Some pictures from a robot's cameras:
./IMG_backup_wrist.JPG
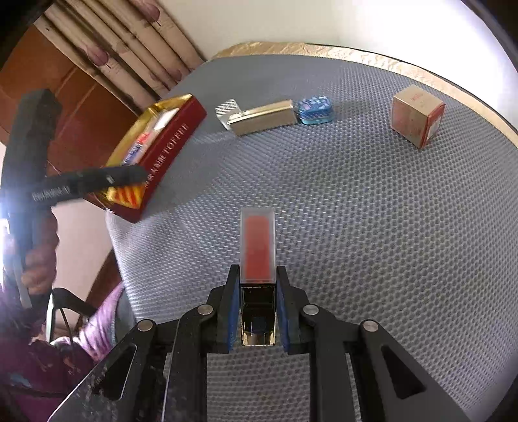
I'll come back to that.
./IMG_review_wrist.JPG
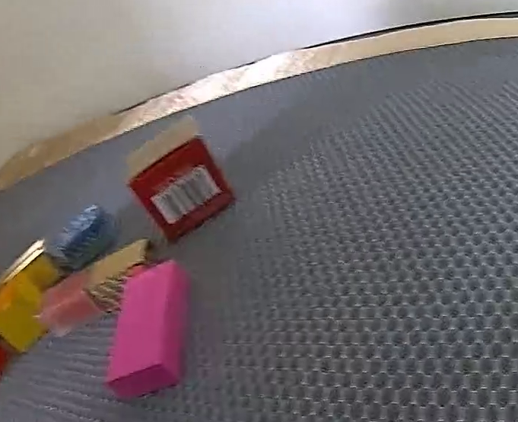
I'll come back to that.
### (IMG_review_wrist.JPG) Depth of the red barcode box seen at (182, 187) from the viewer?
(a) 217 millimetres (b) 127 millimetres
(a)

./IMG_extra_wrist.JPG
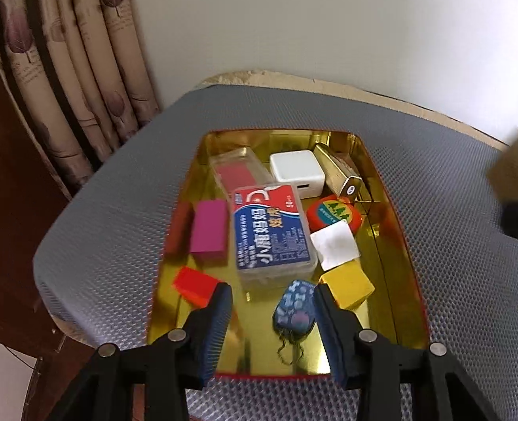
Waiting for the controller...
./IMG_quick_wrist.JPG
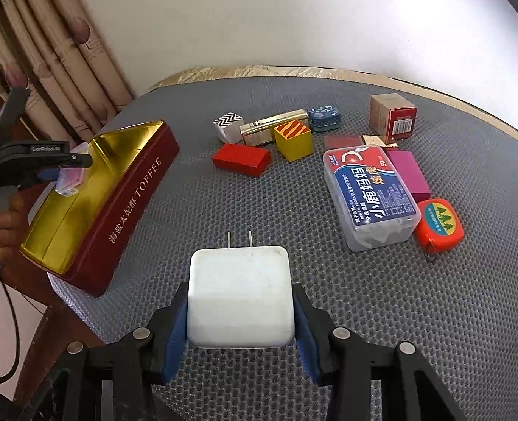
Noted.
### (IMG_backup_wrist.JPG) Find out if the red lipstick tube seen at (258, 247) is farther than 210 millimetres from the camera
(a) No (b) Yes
(a)

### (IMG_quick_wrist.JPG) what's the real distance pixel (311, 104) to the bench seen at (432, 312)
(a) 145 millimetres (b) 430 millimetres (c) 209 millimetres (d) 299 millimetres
(d)

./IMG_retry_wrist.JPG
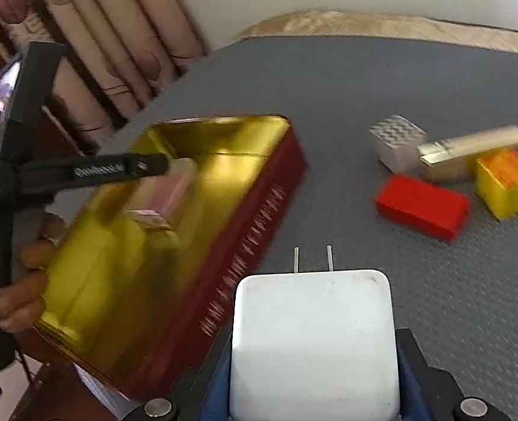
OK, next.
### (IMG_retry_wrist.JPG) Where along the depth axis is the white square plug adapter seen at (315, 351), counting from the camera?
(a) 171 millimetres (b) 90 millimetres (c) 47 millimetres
(b)

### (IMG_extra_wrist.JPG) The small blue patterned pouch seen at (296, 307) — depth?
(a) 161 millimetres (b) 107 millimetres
(a)

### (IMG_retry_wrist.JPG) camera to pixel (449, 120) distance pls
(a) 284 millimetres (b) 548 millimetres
(a)

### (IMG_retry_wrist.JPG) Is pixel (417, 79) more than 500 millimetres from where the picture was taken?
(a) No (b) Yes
(a)

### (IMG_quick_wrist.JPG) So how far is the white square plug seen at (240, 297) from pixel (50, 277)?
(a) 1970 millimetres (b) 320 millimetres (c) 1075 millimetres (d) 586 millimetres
(b)

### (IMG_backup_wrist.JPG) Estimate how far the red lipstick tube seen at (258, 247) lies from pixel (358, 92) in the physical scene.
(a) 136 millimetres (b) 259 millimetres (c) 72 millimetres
(b)

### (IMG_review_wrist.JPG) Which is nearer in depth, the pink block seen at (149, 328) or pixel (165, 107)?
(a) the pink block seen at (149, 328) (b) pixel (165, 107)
(a)

